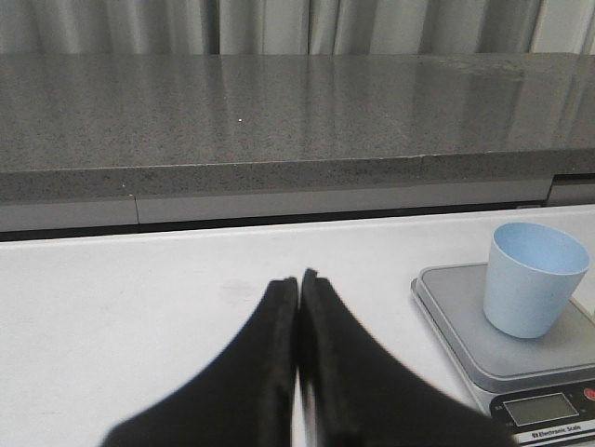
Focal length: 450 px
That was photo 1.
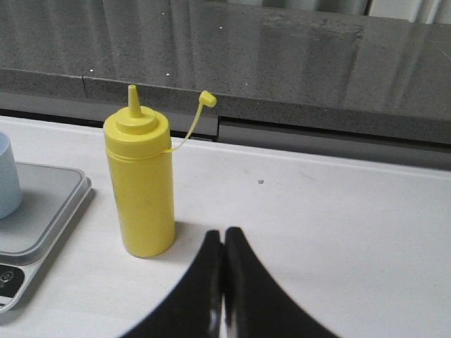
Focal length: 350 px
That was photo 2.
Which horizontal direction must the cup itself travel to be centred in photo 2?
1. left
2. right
2
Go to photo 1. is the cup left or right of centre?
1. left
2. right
2
